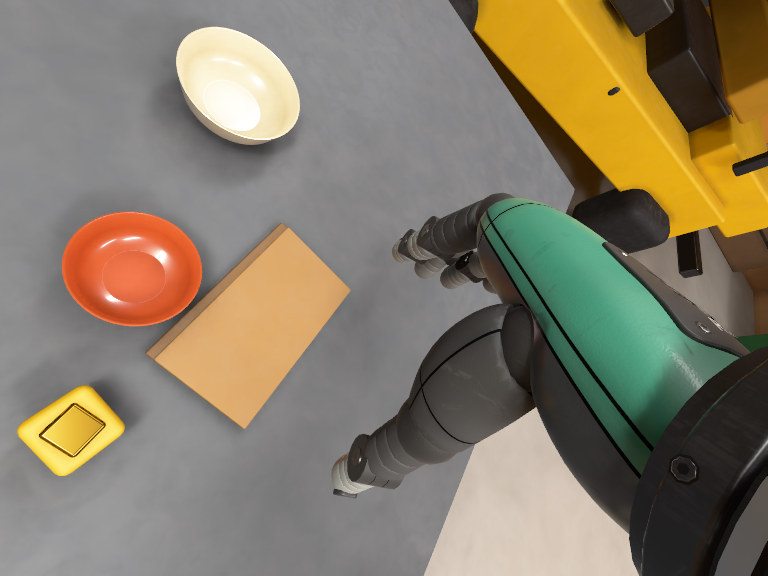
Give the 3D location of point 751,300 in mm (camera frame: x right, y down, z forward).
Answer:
(4884, 166, 5197)

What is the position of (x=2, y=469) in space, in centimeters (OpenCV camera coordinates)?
(-31.3, 14.9, 32.1)

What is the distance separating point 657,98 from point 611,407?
9.033 ft

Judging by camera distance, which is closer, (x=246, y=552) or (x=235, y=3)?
(x=246, y=552)

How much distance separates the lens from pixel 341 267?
1.822 ft

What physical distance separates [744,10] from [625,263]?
3.087m

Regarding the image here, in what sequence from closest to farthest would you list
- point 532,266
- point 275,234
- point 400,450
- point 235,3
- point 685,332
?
point 685,332 → point 532,266 → point 400,450 → point 275,234 → point 235,3

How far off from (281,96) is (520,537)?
2.040 metres

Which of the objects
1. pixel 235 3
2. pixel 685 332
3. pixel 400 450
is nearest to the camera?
pixel 685 332

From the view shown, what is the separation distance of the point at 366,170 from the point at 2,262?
1.465 feet

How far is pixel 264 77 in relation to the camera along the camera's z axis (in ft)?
1.716

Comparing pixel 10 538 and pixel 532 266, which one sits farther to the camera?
pixel 10 538

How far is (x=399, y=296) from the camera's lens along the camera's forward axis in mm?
606

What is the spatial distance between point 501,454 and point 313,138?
174.2cm

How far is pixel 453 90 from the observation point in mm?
810

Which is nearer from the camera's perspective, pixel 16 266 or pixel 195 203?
pixel 16 266

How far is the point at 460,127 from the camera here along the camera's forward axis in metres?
0.796

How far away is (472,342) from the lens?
0.324 ft

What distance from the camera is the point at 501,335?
0.319ft

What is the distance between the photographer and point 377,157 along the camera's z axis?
0.643 m

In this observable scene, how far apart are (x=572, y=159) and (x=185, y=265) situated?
317.7 centimetres

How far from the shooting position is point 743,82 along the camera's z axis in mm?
1897

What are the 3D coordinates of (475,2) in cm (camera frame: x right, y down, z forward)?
(39.0, -121.7, 166.7)
